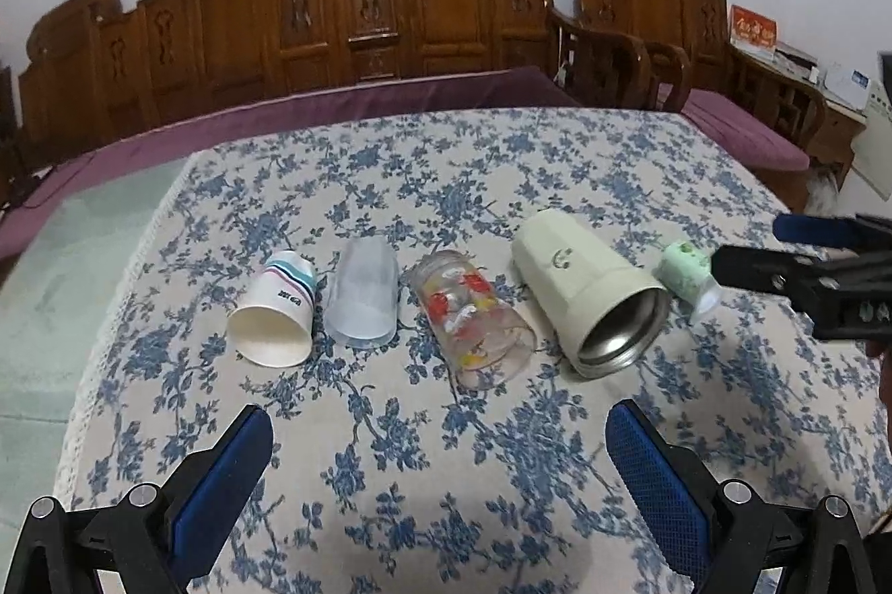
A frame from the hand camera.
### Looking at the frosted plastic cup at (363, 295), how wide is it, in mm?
56 mm

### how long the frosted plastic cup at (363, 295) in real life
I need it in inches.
3.7 in

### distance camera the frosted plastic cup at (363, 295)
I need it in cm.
32.6 cm

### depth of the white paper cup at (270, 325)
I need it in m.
0.301 m

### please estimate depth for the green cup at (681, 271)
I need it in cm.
34.3 cm

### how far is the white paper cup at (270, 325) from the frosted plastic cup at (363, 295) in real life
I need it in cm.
7.8 cm

